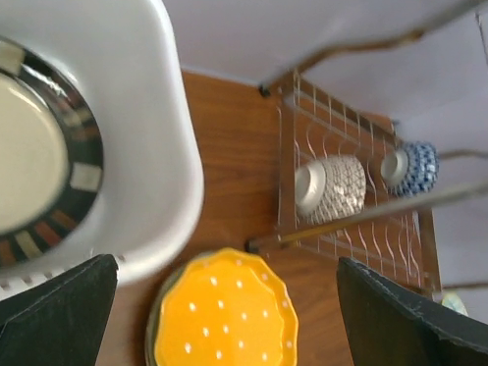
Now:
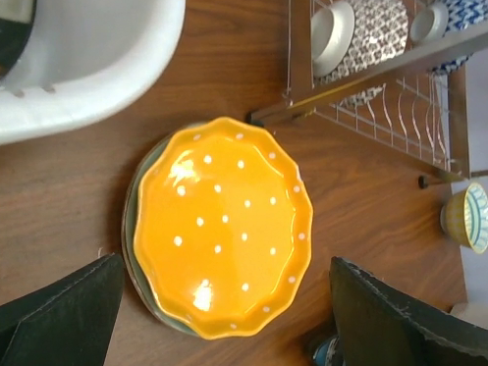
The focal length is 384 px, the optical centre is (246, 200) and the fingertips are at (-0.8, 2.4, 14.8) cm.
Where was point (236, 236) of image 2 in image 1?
[234, 344]
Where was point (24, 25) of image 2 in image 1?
[93, 192]
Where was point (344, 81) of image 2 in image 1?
[316, 227]
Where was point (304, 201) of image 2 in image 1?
[291, 314]
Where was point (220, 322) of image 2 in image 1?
out of view
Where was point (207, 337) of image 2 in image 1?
out of view
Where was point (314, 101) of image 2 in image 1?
[297, 239]
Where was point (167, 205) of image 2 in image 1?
[181, 318]
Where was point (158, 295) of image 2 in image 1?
out of view
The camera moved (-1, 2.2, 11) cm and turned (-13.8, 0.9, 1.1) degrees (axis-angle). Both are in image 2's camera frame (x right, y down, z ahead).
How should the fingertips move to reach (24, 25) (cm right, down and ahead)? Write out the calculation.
Match in image 1: (93, 192)
Lens distortion: small
With the camera's turn undone = (93, 192) rotated by (13.8, -0.9, -1.1) degrees = (80, 100)
Disparity in y = 100 - 25 = 75 px
Pixels from centre = 100 - 200 = -100 px
Depth = (focal length × move down - pixels from centre × move ahead) / disparity = (384 × 2.2 - (-100) × 11) / 75 = (844.8 - (-1100)) / 75 = 1944.8 / 75 = 25.9 cm
Right of the camera ≈ -15.3 cm
Down from the camera ≈ -12.0 cm
From the fingertips = (right, down, depth) - fingertips = (-15.3, -12.0, 25.9) - (-0.8, 2.4, 14.8) = (-14.5, -14.4, 11.1) cm
Between the fingers? no
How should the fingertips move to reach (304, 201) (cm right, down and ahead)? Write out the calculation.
Match in image 1: (291, 314)
Lens distortion: small
With the camera's turn undone = (291, 314) rotated by (13.8, -0.9, -1.1) degrees = (284, 217)
Disparity in x = 284 - 304 = -20 px
Pixels from centre = 284 - 246 = 38 px
Depth = (focal length × move right - pixels from centre × move ahead) / disparity = (384 × (-1) - 38 × 11) / (-20) = (-384 - 418) / (-20) = -802 / (-20) = 40.1 cm
Right of the camera = (x - centre x) × depth / focal length = (304 - 246) × 40.1 / 384 = 6.1 cm
Down from the camera = (y - centre y) × depth / focal length = (201 - 200) × 40.1 / 384 = 0.1 cm
From the fingertips = (right, down, depth) - fingertips = (6.1, 0.1, 40.1) - (-0.8, 2.4, 14.8) = (6.9, -2.3, 25.3) cm
Between the fingers? no
